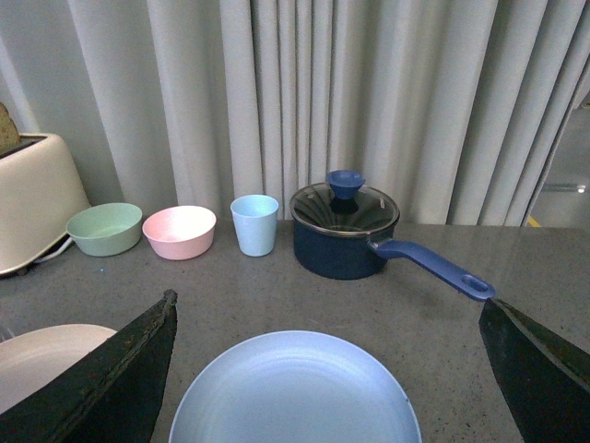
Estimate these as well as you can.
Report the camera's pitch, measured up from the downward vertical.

62°

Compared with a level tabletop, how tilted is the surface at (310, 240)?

84°

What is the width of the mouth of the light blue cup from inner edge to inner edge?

3 inches

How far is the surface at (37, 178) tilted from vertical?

2°

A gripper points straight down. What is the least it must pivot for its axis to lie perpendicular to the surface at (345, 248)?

82°

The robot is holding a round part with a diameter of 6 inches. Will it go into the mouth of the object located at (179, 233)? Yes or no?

no

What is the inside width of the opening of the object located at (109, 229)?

4 inches

